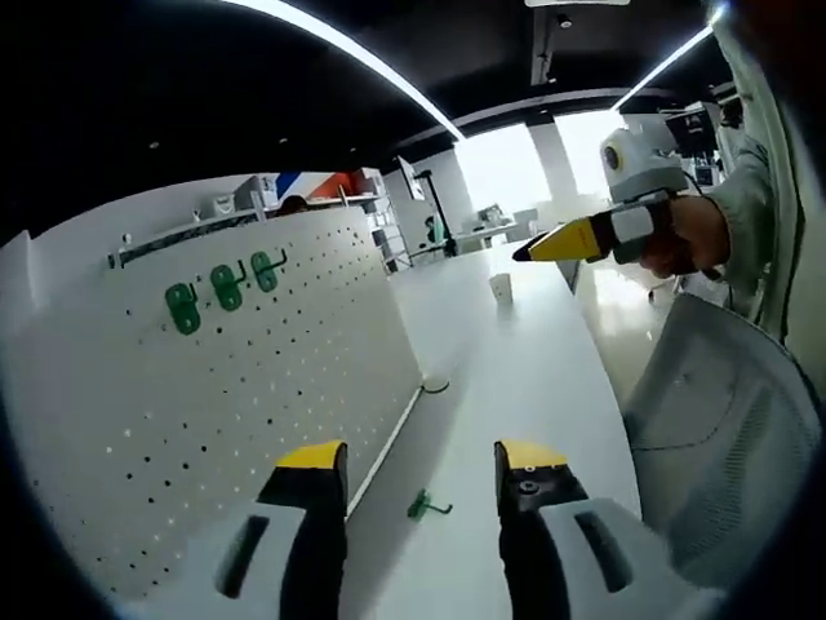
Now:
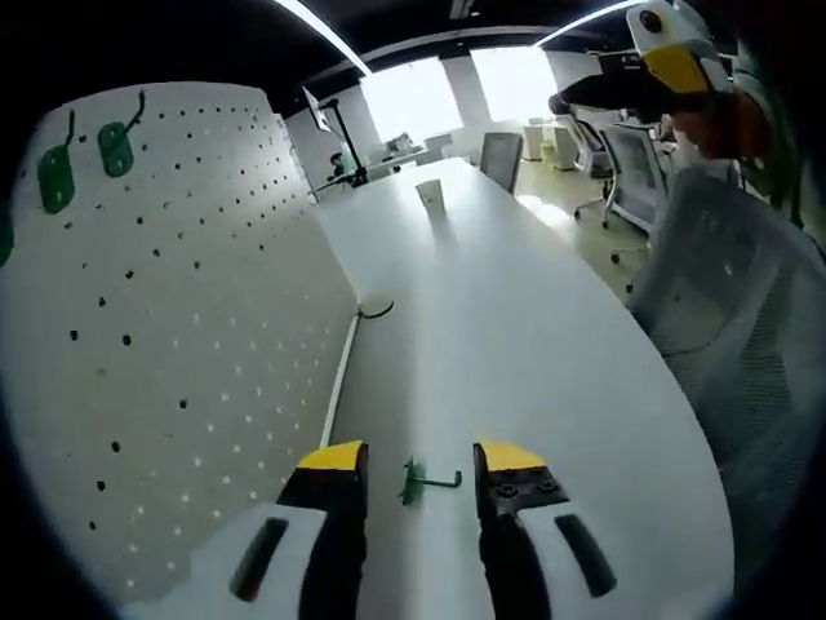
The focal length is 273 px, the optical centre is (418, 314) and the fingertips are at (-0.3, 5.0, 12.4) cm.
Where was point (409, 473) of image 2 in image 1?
[418, 497]
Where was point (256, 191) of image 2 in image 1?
[350, 282]
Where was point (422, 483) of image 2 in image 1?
[427, 507]
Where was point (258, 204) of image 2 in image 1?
[351, 290]
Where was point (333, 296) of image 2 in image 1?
[403, 372]
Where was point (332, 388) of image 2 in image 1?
[386, 442]
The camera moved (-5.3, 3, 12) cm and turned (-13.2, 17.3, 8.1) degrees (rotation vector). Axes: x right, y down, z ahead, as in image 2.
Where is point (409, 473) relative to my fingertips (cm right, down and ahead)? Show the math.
In image 1: (418, 497)
Lens distortion: too large to triangulate
Depth by eye ≈ 18.6 cm
Right of the camera ≈ -0.7 cm
Down from the camera ≈ 12.2 cm
Offset = (right, down, depth) − fingertips = (-0.7, 12.2, 18.6) − (-0.3, 5.0, 12.4) = (-0.4, 7.2, 6.2) cm
Between the fingers? no
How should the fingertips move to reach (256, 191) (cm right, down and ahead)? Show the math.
In image 1: (350, 282)
Lens distortion: too large to triangulate
Depth by eye ≈ 21.4 cm
Right of the camera ≈ -15.9 cm
Down from the camera ≈ -12.1 cm
Offset = (right, down, depth) − fingertips = (-15.9, -12.1, 21.4) − (-0.3, 5.0, 12.4) = (-15.6, -17.1, 9.0) cm
Between the fingers? no
